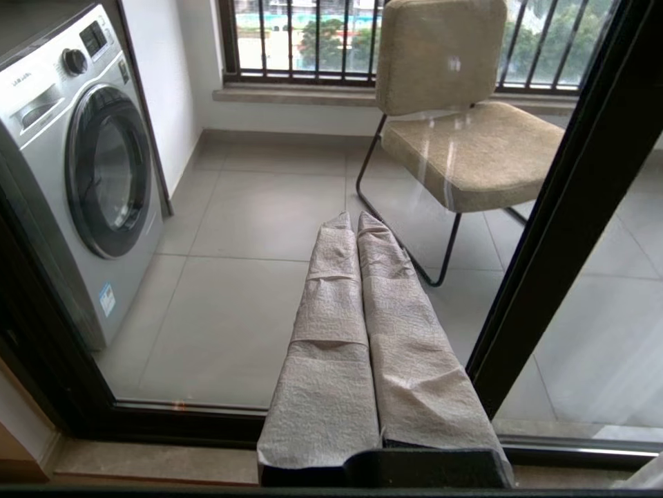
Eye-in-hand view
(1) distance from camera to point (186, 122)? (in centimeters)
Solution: about 180.6 centimeters
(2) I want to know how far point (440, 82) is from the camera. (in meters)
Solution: about 1.580 meters
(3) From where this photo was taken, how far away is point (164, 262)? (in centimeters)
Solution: about 152.7 centimeters
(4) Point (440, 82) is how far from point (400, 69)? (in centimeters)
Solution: about 17.0 centimeters
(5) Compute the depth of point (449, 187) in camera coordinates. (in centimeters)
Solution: about 130.2 centimeters
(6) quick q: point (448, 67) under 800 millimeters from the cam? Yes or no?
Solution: no
